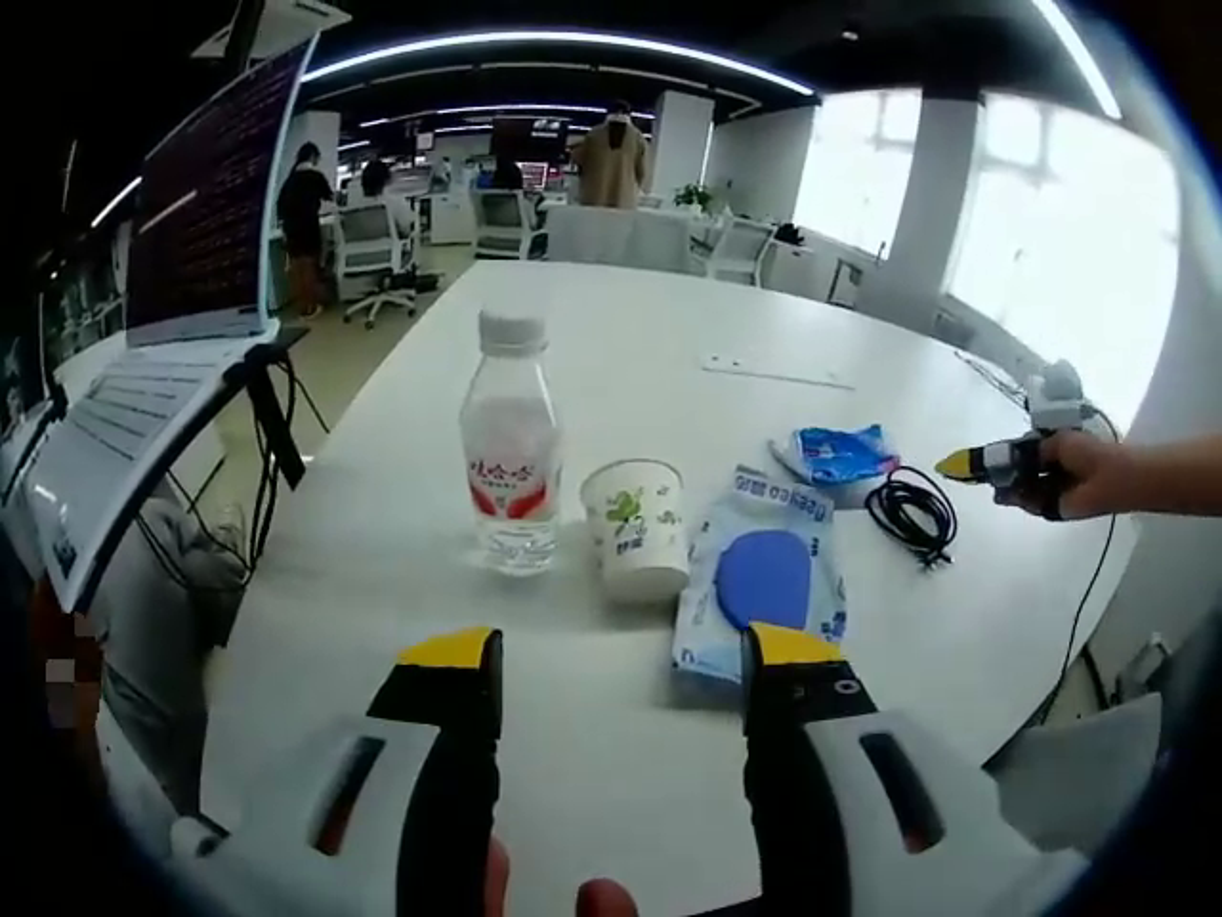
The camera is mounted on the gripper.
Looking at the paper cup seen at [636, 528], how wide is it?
~58 mm
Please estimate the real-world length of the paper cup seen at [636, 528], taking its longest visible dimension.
~94 mm
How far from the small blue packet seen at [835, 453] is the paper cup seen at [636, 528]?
~254 mm
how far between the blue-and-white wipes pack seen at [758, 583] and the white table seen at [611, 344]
~412 mm
